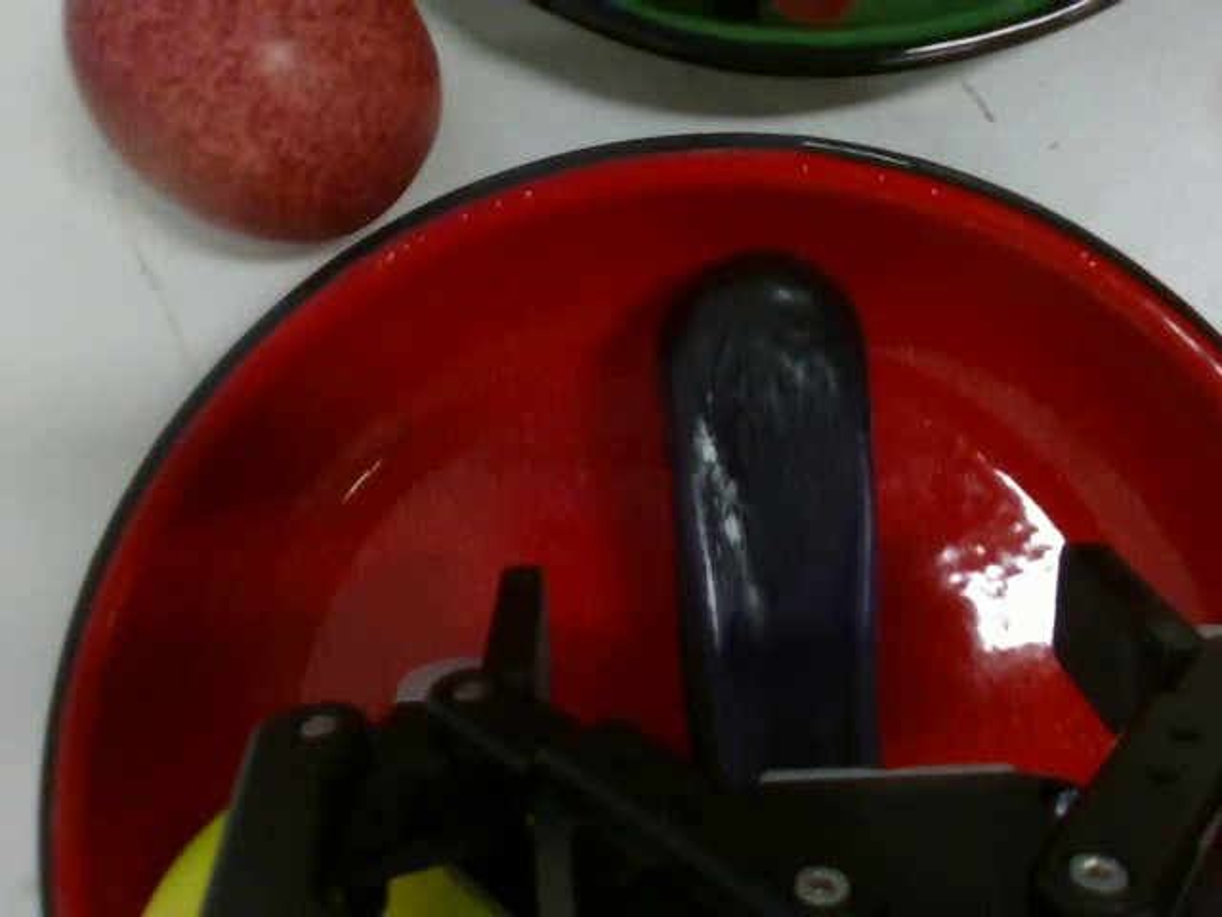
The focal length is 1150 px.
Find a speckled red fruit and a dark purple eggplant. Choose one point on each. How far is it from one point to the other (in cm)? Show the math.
Speckled red fruit: pixel (249, 104), depth ~ 18.6 cm
Dark purple eggplant: pixel (772, 516), depth ~ 19.8 cm
Difference in the image plane ~ 10.9 cm
Depth difference = 19.8 - 18.6 = 1.2 cm
Straight-line distance = sqrt(difference in the image plane**2 + depth difference**2) = sqrt(10.9**2 + 1.2**2) = 11.0 cm
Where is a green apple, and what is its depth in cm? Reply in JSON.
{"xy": [182, 883], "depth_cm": 18.0}
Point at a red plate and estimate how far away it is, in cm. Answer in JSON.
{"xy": [382, 478], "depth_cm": 23.1}
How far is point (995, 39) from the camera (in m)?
0.207
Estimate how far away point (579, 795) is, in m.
0.113
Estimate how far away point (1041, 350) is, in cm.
21.6
